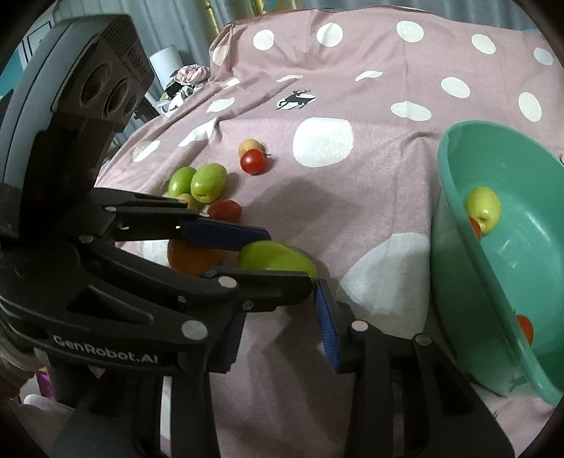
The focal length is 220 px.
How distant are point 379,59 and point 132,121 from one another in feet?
6.516

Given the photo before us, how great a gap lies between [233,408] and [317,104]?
1.277 feet

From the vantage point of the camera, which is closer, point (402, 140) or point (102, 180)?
point (402, 140)

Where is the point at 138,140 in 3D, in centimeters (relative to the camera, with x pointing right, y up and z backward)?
(-35.8, 22.1, -41.2)

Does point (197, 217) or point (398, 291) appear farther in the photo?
point (197, 217)

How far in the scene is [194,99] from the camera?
464mm

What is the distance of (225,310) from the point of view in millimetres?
70

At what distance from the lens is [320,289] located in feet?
0.352

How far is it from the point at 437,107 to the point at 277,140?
28.5 centimetres

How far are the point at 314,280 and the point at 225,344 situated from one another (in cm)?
6.7

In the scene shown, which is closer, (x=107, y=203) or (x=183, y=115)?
(x=107, y=203)

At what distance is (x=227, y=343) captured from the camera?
6.7 centimetres

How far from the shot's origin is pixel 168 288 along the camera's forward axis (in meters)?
0.063

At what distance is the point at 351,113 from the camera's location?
273mm

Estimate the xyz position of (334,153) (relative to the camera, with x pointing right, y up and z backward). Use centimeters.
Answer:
(5.5, 8.2, -21.9)

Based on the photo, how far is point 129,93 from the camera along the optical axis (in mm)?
73

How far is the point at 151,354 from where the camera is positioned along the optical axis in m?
0.042

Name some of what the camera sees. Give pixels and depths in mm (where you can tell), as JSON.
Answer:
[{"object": "curtain", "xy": [170, 26]}, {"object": "yellow-green fruit", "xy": [483, 210]}, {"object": "orange", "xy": [192, 259], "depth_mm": 149}]
